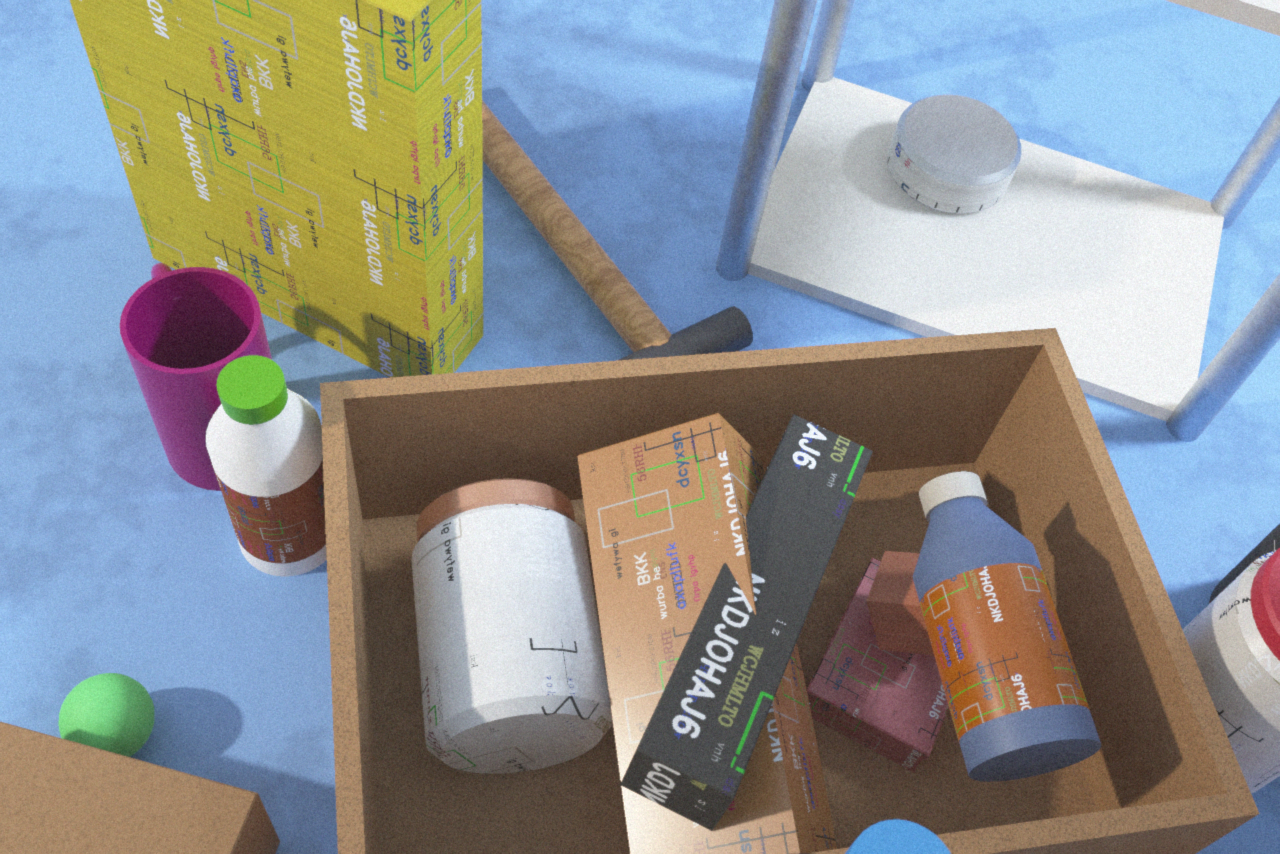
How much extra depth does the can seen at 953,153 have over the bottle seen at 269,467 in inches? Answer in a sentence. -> With the bottle seen at 269,467 set to zero depth, the can seen at 953,153 sits at 9.8 in.
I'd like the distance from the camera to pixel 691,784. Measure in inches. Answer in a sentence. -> The camera sees pixel 691,784 at a depth of 21.3 in.
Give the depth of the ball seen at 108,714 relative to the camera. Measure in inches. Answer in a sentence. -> The range from the camera to the ball seen at 108,714 is 23.9 in.
